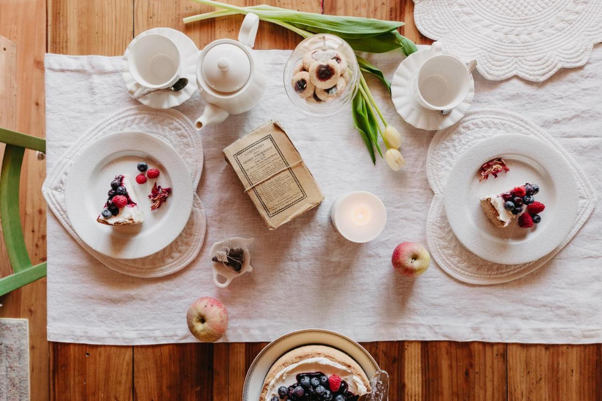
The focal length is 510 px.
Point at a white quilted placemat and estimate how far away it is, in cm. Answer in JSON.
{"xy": [438, 179], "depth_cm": 91.2}
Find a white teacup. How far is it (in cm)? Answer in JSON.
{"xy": [442, 81], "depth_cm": 88.7}
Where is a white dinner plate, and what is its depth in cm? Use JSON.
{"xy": [520, 173], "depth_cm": 90.6}
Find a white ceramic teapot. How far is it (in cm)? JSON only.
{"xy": [230, 76], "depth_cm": 78.2}
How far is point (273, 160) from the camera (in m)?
0.845
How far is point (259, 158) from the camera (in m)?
0.845
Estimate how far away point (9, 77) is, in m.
1.005
